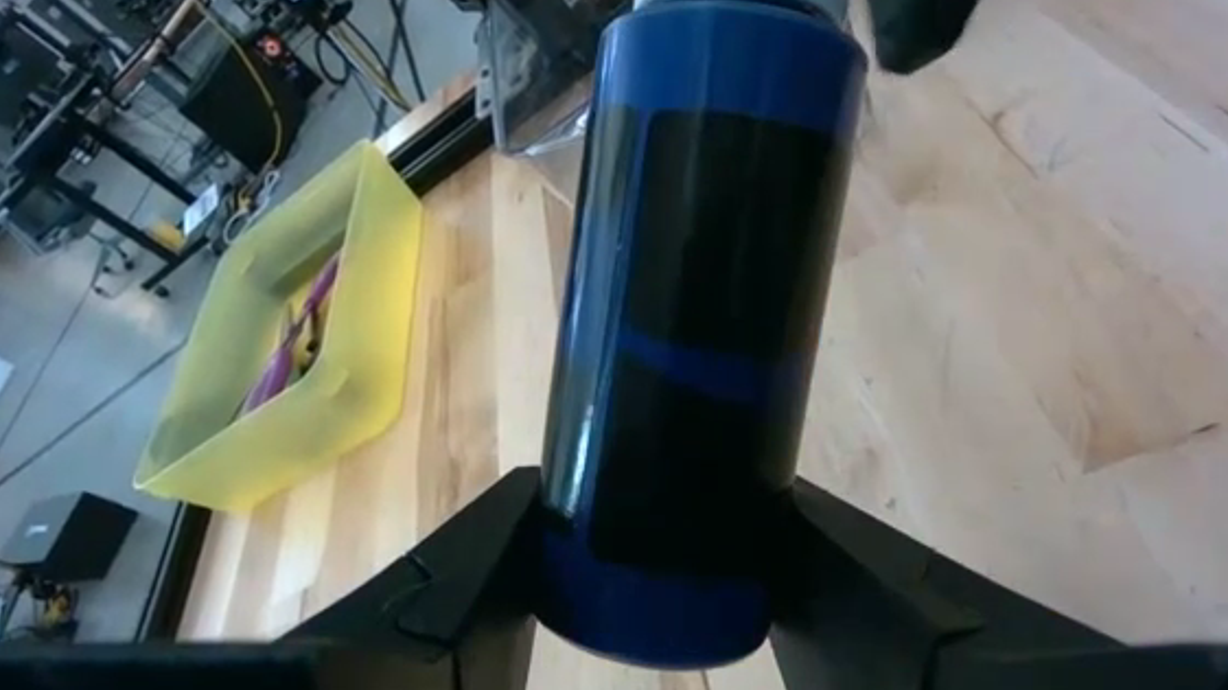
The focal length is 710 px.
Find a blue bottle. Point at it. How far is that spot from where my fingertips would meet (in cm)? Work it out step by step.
Where the fingertips would meet: at (649, 492), depth: about 11.0 cm
Blue bottle: at (732, 62), depth: about 7.8 cm
Forward = object depth - fingertip depth = 7.8 - 11.0 = -3.2 cm
Right of the fingertips: about 0.6 cm
Down from the fingertips: about -5.3 cm
Straight-line distance = sqrt(forward^2 + right^2 + down^2) = sqrt((-3.2)^2 + 0.6^2 + (-5.3)^2) = 6.2 cm
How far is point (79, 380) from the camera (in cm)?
422.9
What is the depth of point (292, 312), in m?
0.626
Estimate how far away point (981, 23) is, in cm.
32.2
